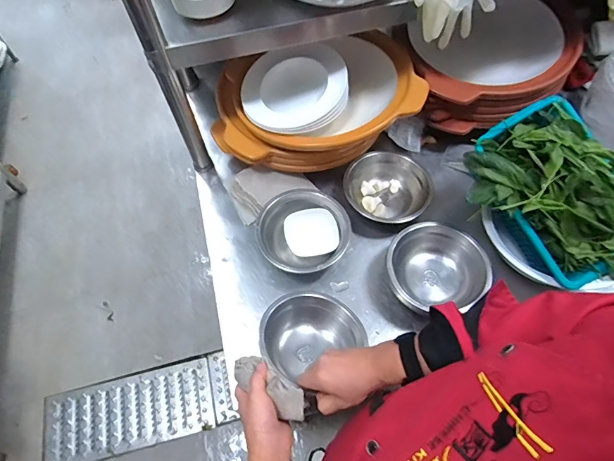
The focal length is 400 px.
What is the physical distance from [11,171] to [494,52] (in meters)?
2.077

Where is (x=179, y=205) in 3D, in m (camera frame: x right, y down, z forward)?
(-0.590, -0.115, 1.845)

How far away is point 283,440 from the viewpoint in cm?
50.5

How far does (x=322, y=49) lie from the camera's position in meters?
0.792

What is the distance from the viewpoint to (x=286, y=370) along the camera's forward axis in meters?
0.637

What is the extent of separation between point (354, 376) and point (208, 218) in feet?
1.569

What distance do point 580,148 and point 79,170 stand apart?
2.086 metres

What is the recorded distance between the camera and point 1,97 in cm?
218.7

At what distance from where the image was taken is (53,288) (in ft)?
5.388

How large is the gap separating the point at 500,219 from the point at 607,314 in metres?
0.390

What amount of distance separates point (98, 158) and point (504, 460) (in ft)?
7.285

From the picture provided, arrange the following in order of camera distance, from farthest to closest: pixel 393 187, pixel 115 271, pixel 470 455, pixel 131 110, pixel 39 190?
1. pixel 131 110
2. pixel 39 190
3. pixel 115 271
4. pixel 393 187
5. pixel 470 455

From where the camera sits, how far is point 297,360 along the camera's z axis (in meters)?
0.656

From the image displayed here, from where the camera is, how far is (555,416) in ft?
0.769

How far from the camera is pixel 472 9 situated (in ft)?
2.290

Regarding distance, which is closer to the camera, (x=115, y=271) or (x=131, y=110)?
(x=115, y=271)

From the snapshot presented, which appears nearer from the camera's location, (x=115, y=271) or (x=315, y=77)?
(x=315, y=77)

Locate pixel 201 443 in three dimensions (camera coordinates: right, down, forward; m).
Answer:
(-0.362, 0.728, 1.376)

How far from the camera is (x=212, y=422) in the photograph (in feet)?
4.600

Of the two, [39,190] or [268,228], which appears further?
[39,190]

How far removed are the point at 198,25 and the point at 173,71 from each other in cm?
9.0

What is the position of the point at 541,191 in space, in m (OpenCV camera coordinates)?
(0.373, -0.062, 0.644)

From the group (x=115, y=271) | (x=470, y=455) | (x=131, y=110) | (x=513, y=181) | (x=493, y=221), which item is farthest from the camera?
(x=131, y=110)
